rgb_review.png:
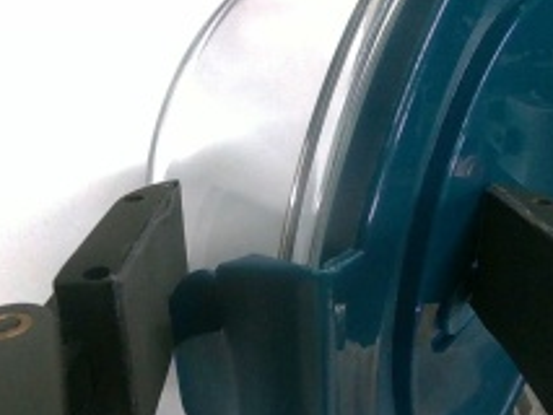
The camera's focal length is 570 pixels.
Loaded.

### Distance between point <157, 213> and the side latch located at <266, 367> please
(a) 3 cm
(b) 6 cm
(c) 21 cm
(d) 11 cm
a

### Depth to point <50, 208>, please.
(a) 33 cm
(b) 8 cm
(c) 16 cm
c

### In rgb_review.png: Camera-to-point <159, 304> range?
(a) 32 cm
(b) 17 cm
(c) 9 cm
c

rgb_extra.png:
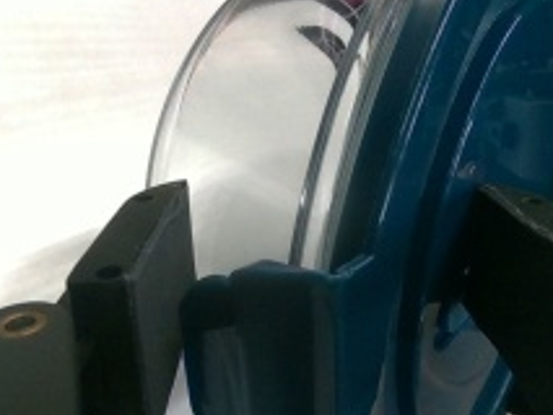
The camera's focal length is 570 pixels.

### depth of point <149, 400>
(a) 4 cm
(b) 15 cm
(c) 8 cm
c

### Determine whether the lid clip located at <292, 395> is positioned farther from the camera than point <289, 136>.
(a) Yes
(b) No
b

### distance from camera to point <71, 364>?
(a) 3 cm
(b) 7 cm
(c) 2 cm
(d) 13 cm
b

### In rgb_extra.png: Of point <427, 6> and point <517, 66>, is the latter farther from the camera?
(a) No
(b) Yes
b

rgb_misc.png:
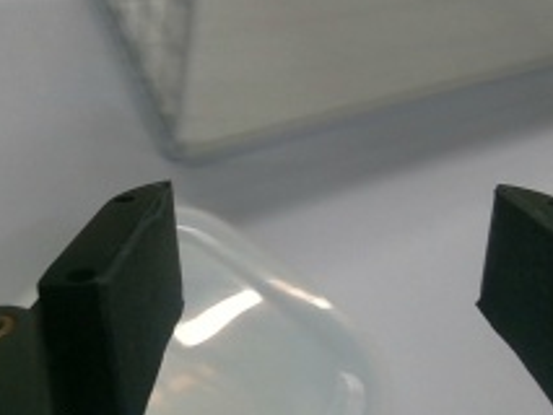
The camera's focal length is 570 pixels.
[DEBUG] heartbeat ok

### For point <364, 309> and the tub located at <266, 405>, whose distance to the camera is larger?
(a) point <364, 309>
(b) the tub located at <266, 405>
a

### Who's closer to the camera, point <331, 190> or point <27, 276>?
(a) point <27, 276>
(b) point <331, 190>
a

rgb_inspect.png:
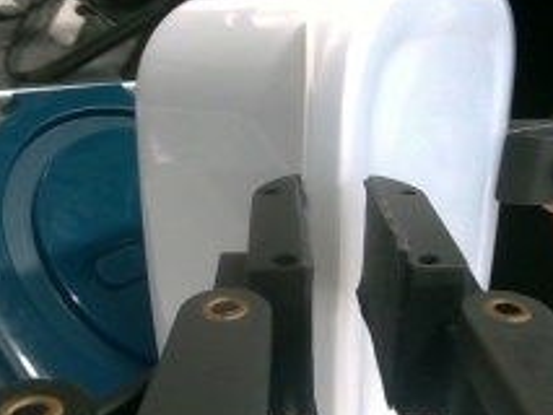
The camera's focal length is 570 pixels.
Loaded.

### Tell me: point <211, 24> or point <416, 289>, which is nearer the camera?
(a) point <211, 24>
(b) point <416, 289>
b

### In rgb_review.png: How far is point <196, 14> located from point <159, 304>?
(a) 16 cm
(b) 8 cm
a

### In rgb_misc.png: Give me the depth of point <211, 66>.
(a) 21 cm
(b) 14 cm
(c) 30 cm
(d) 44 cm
c

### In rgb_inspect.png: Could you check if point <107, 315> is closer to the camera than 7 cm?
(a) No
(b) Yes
a

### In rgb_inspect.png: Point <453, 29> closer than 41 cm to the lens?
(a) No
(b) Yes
b

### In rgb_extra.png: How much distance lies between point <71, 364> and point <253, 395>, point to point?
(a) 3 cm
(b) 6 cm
a

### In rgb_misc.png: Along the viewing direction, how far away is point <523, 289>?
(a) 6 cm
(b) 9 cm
b

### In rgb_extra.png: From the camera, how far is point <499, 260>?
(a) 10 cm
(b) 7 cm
a

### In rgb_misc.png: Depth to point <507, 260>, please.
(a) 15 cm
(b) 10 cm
b

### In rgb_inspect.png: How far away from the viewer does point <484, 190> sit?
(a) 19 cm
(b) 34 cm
a

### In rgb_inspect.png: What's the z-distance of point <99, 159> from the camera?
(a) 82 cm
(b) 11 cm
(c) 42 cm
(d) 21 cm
d

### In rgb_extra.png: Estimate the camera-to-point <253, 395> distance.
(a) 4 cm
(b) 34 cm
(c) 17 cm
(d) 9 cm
d

